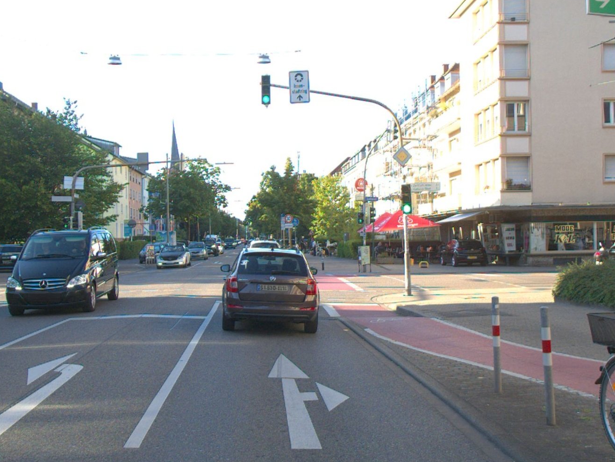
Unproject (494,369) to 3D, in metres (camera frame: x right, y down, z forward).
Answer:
(2.23, 1.57, 9.11)

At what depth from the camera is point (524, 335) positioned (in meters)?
11.9

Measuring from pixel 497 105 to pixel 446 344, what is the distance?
3116cm

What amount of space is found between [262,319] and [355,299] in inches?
345

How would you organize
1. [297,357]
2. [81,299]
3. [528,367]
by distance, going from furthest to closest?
[81,299] > [297,357] > [528,367]

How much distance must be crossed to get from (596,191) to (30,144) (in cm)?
3314

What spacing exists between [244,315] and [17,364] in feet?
12.8

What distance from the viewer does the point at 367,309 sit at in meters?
18.5

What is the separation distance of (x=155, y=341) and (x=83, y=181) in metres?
29.4

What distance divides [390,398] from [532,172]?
34.2m

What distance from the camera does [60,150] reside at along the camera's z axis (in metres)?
45.4

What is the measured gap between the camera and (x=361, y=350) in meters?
11.2

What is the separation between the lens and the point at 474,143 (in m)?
44.2

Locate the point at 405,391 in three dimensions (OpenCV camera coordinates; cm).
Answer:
(104, 163, 807)

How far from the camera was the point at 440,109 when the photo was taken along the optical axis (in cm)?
5302

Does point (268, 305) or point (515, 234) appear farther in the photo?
point (515, 234)

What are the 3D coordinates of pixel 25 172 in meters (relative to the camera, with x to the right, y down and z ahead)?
(-17.30, -3.43, 45.64)

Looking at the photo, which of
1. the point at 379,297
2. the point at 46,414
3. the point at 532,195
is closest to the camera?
the point at 46,414

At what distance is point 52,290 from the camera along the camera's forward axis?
16.7 metres

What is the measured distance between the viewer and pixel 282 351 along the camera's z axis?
36.2 ft

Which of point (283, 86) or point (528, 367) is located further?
point (283, 86)

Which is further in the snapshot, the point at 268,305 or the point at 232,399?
the point at 268,305

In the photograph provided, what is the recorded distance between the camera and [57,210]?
148 ft
